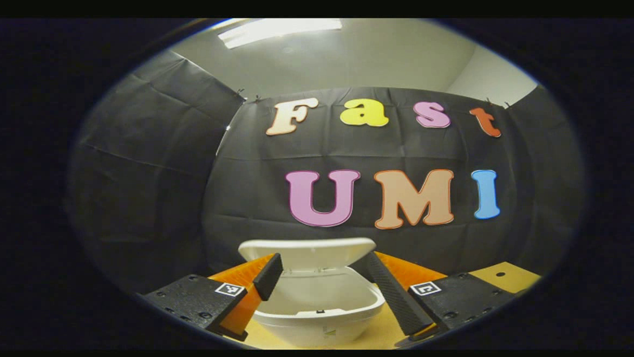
Looking at pixel column 248, row 172 and pixel column 418, row 290, the one further back is pixel column 248, row 172.
Between pixel column 393, row 204 and pixel column 256, row 194, the one more in the foreground is pixel column 393, row 204.
The distance between the camera and pixel column 276, row 274 comes out to 4.7 in.
The distance between the camera and pixel column 197, row 169 comes out to 28.2 in.
The camera sees pixel column 299, row 201 at a depth of 28.1 in.
Measured in 3D, the distance from pixel column 256, row 194 to pixel column 276, row 274 is 26.9 in.
